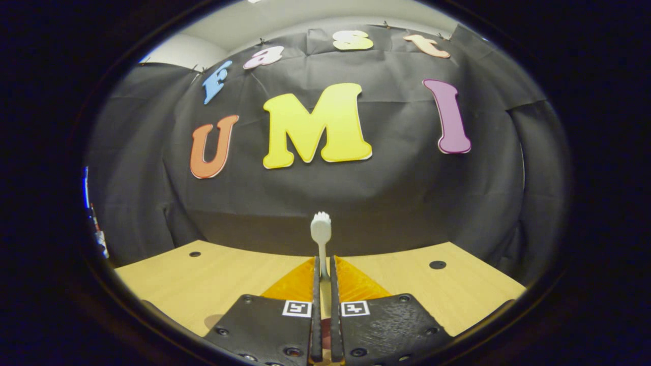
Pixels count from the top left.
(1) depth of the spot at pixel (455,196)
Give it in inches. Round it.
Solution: 16
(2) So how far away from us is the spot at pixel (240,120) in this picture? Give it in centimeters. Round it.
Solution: 52
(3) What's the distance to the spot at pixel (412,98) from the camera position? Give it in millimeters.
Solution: 401
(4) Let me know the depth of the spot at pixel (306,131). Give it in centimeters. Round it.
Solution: 47
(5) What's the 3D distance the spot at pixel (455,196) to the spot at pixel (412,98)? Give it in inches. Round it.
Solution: 15
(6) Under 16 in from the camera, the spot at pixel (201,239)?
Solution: no
